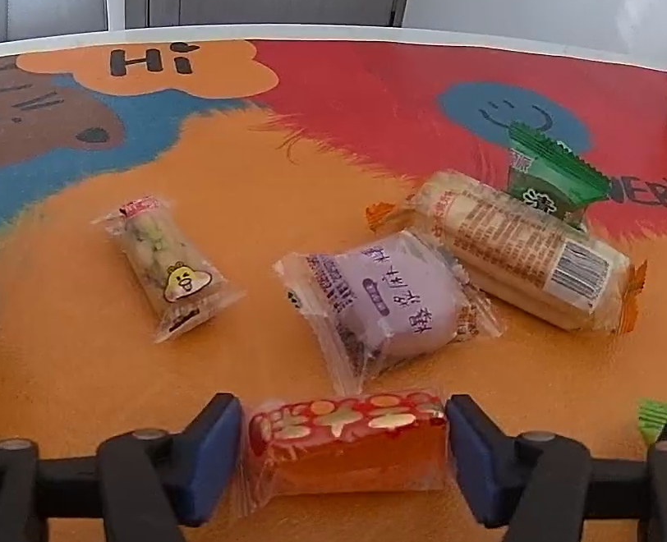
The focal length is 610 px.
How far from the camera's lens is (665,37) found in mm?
826

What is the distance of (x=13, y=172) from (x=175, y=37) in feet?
0.56

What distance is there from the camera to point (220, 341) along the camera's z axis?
0.19 m

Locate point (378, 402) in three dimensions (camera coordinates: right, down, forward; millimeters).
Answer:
(11, 32, 144)

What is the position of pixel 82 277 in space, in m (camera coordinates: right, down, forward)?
(-0.086, 0.003, 0.198)

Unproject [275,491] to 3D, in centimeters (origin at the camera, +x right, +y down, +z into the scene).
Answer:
(-1.4, 5.3, 14.1)

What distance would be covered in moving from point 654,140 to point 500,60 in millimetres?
123

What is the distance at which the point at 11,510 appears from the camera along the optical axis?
2.87 inches

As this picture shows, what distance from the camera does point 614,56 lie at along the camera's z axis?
478 mm

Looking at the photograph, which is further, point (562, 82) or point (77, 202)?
point (562, 82)

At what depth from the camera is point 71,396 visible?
0.16 m

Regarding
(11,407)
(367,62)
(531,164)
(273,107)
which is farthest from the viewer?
(367,62)

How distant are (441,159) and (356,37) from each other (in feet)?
0.51

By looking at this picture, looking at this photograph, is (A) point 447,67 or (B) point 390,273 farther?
(A) point 447,67

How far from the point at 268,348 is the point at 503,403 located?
0.246 feet

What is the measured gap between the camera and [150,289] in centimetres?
18.5

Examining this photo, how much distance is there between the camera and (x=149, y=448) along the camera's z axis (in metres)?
0.10

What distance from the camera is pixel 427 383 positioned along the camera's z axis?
0.606 ft

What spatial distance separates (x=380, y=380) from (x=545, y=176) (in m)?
0.10

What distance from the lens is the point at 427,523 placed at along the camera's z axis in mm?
149

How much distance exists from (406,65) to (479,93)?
0.164ft

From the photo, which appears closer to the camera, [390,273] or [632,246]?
[390,273]

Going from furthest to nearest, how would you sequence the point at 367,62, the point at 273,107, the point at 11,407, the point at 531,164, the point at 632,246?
the point at 367,62 → the point at 273,107 → the point at 632,246 → the point at 531,164 → the point at 11,407
